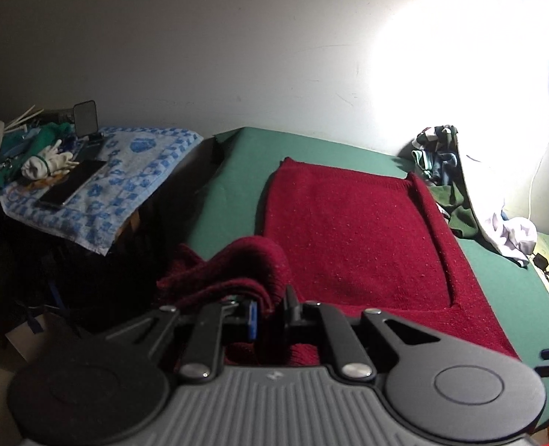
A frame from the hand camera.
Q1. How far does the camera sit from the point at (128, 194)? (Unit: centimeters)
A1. 45.3 cm

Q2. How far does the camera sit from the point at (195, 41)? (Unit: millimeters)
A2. 605 mm

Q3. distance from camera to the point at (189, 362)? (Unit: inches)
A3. 2.4 in

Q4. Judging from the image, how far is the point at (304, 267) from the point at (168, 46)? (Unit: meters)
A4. 0.687 m

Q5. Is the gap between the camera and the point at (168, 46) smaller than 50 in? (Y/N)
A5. Y

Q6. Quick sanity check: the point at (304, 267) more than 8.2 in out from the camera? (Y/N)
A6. Y

